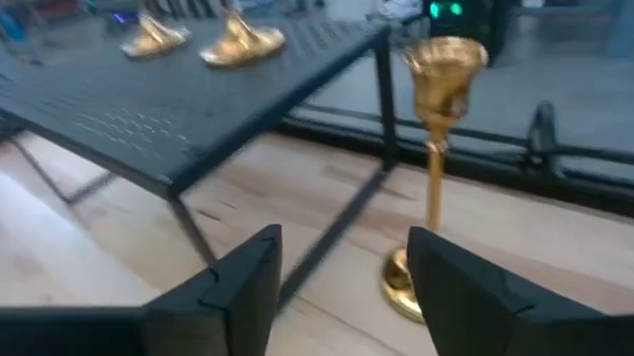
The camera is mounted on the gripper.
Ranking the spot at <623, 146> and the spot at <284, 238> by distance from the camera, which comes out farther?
The spot at <623, 146>

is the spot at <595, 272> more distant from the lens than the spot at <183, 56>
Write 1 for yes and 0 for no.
0

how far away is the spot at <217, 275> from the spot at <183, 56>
~26.9 cm

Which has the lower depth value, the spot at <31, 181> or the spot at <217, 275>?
The spot at <217, 275>

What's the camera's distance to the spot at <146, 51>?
~31.7 cm

